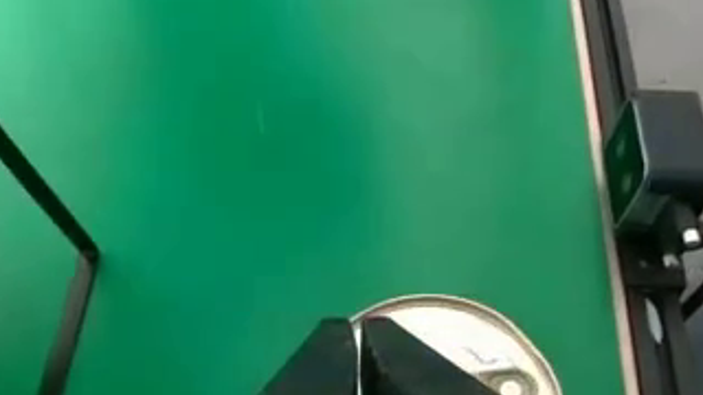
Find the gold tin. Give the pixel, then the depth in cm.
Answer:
[480, 339], 25.0 cm

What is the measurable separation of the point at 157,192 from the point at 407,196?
0.125 meters

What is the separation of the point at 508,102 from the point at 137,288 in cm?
20.1

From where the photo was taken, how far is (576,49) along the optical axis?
0.377m

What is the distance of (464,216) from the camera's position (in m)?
0.328

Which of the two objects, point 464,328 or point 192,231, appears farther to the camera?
point 192,231

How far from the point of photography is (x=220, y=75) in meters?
0.393

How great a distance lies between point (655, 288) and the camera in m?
0.299

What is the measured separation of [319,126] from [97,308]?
141 millimetres

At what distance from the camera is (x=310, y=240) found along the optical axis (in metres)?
0.328

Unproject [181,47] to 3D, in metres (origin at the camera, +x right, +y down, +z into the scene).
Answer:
(-0.099, -0.087, 0.409)

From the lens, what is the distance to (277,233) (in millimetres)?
332

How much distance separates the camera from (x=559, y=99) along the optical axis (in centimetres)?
36.0

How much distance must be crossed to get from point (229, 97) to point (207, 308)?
4.92 inches

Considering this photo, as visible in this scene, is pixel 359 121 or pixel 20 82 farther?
pixel 20 82

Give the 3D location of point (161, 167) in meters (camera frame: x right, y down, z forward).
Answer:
(-0.098, -0.015, 0.361)

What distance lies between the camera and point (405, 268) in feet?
1.035
